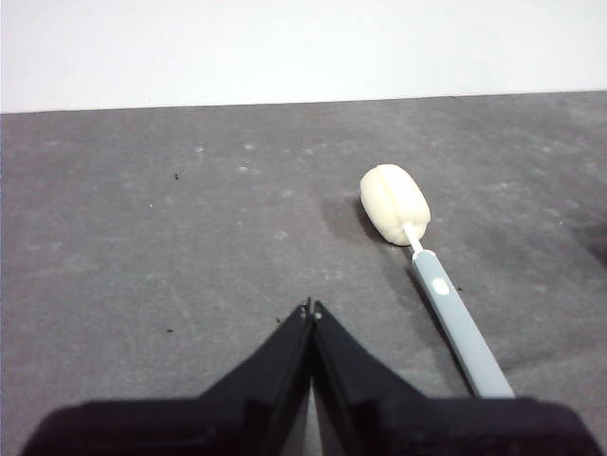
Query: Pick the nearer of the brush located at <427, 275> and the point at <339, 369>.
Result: The point at <339, 369> is the nearer one.
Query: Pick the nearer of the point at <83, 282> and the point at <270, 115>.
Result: The point at <83, 282> is the nearer one.
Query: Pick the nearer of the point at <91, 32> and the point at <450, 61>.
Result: The point at <91, 32> is the nearer one.
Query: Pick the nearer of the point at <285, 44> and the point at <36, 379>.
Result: The point at <36, 379> is the nearer one.
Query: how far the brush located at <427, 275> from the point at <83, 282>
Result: It comes to 26.2 cm.
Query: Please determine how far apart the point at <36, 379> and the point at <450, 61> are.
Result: About 79.0 cm.
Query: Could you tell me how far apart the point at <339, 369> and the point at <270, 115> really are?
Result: The distance is about 65.3 cm.
